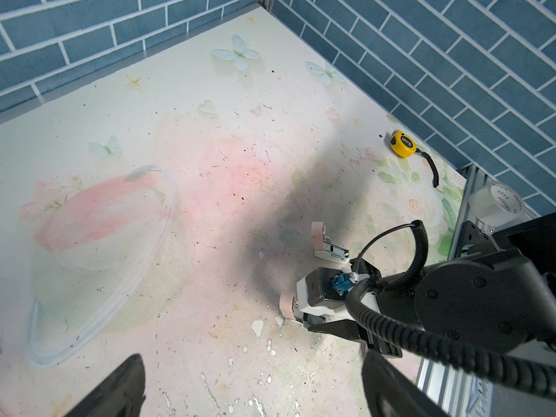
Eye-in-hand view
what depth is the yellow tape measure at pixel (402,143) at
(Unit: metres) Just the number. -> 0.60
Given 0.2 m, is the stapler at pixel (319,235) nearer the camera than that? (Y/N) -> N
Which is nearest the camera out of the spot at pixel (455,339) and the spot at pixel (346,379)? -> spot at pixel (455,339)
